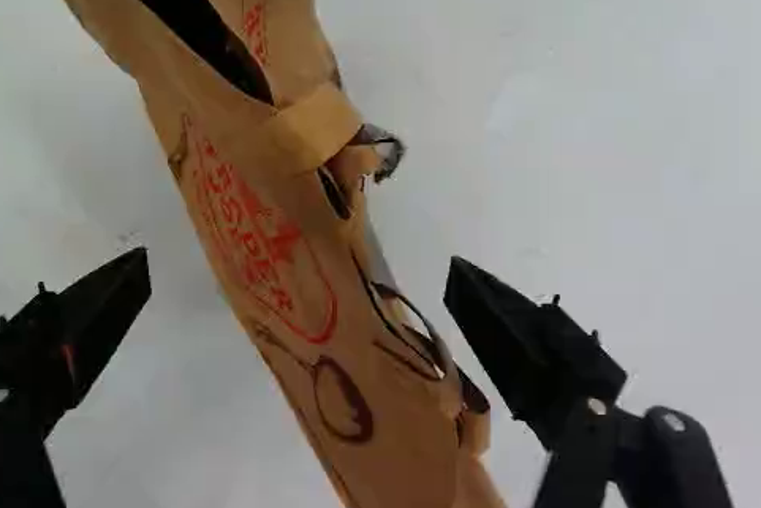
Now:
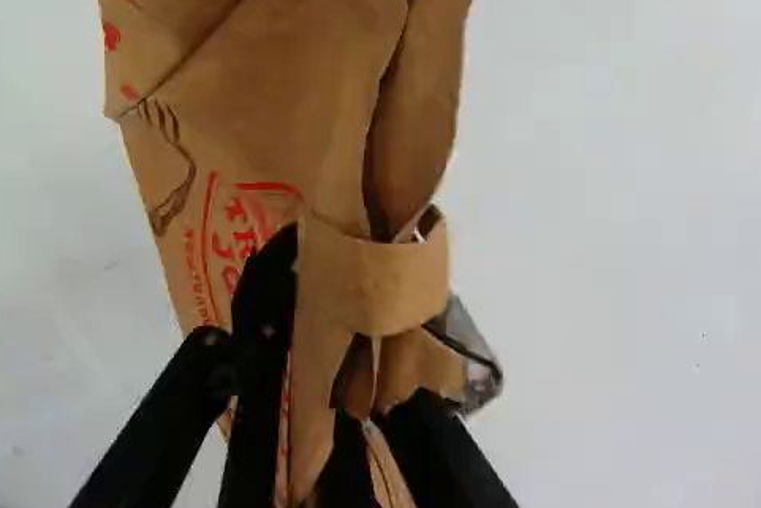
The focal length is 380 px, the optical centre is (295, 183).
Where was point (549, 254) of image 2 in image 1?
[697, 236]
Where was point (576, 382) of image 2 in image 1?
[698, 393]
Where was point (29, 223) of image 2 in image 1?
[14, 174]
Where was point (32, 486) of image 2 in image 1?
hidden
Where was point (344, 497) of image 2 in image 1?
on the gripper
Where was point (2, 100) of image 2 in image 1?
out of view
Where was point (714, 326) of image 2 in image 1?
out of view
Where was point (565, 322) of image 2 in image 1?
[700, 322]
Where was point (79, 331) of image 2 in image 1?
hidden
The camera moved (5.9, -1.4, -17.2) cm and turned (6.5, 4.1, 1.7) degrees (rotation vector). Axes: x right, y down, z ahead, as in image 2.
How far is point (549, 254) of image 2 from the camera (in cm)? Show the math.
Same point in image 1: (697, 236)
Lens distortion: too large to triangulate
Depth ≈ 76.9 cm
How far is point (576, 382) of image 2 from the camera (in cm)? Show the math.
Same point in image 1: (698, 393)
Lens distortion: too large to triangulate
Depth ≈ 81.1 cm
